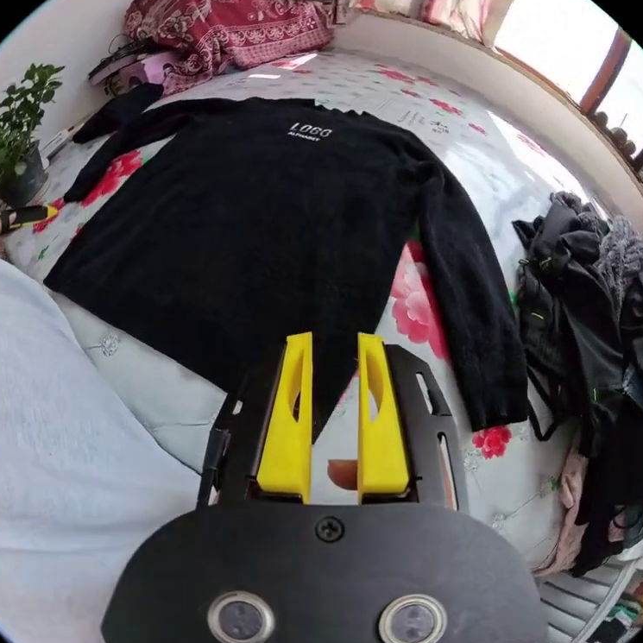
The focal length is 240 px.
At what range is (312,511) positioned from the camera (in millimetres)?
44

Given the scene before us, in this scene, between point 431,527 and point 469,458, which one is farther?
point 469,458

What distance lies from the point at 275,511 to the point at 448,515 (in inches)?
1.60

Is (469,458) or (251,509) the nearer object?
(251,509)

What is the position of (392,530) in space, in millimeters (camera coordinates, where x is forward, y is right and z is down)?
(39, 16, 45)

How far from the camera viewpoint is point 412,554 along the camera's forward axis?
33 mm

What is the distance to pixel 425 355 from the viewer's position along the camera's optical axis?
267mm

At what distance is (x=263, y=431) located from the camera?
70 mm

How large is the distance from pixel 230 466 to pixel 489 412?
0.305 metres

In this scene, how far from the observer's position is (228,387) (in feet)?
0.755

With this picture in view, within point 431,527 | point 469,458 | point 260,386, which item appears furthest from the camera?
point 469,458

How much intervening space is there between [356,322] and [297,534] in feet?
0.763

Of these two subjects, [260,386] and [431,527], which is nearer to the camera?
[431,527]

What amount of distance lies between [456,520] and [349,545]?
2.6 centimetres

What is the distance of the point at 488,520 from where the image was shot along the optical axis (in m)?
0.194

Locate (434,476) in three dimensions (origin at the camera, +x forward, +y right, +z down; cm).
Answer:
(5.4, 3.2, 4.3)

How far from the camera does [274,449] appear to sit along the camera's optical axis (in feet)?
0.213

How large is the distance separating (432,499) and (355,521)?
0.024m

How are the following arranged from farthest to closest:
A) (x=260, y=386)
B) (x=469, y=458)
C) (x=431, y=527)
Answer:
1. (x=469, y=458)
2. (x=260, y=386)
3. (x=431, y=527)

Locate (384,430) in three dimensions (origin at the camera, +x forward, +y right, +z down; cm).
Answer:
(7.0, 2.0, 3.4)

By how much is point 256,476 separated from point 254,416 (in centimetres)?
2.2

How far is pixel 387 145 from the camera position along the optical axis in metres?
0.410

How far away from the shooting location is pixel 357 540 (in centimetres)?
3.7
